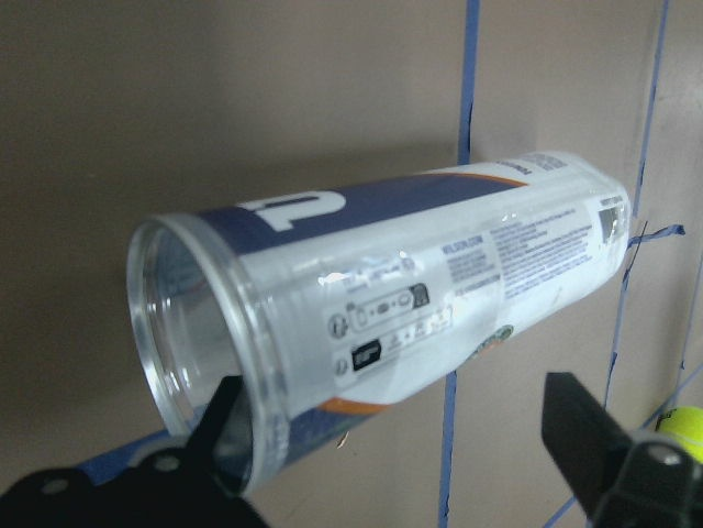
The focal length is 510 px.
Depth reading at the point at 650,210? No need to be exact. Tell me briefly.
Along the camera's viewing axis, the point at 650,210 is 0.46m out.
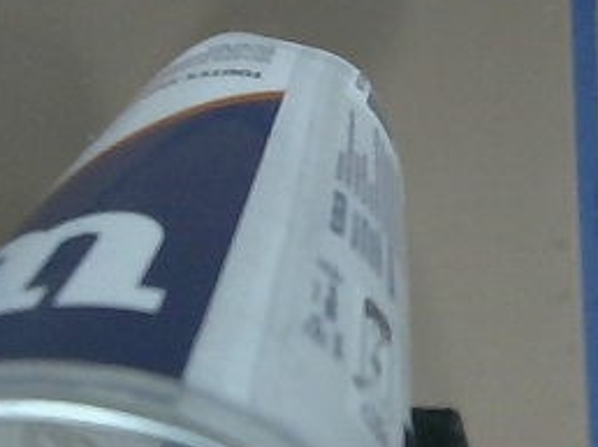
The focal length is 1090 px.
Depth reading at the point at 124,387? No need to be exact. Tell me briefly.
Along the camera's viewing axis, the point at 124,387 is 0.12m out.
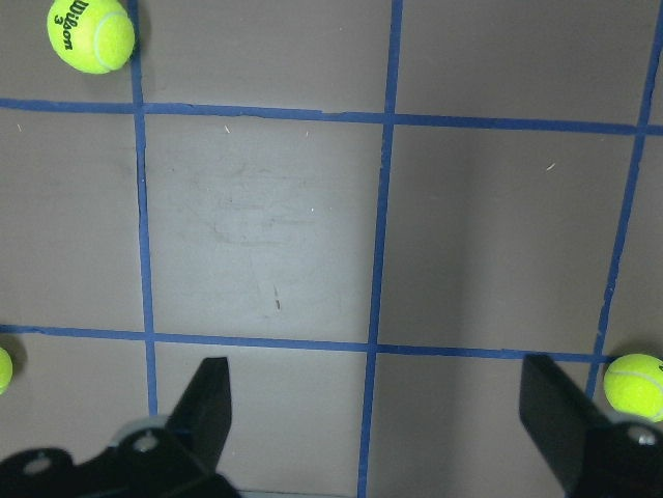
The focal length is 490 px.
Depth reading at the point at 220,375? No need to be exact. Tell me briefly.
Along the camera's viewing axis, the point at 220,375 is 0.13m out.
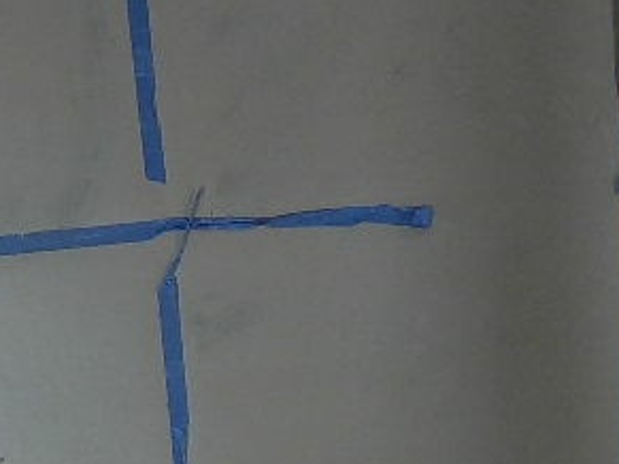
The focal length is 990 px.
Depth reading at the point at 460,122? No need to be exact. Tell me briefly.
Along the camera's viewing axis, the point at 460,122 is 0.51m out.
